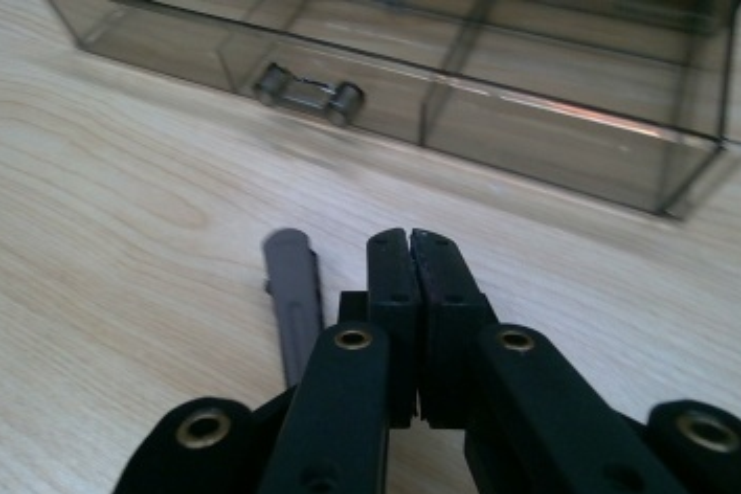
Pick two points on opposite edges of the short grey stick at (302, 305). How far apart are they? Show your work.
True size ≈ 1.1 cm
Endpoints: (274, 308), (320, 304)
Apparent size = sqrt((320 - 274)^2 + (308 - 304)^2) = 46 px
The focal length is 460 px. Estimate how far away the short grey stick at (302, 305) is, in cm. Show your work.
Distance from the camera = focal length * true size / apparent size = 460 * 1.1 / 46 = 11.0 cm
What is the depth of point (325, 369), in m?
0.06
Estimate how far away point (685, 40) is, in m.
0.17
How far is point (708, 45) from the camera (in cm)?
16.4
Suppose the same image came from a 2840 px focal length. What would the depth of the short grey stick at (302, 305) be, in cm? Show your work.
Distance from the camera = focal length * true size / apparent size = 2840 * 1.1 / 46 = 67.9 cm
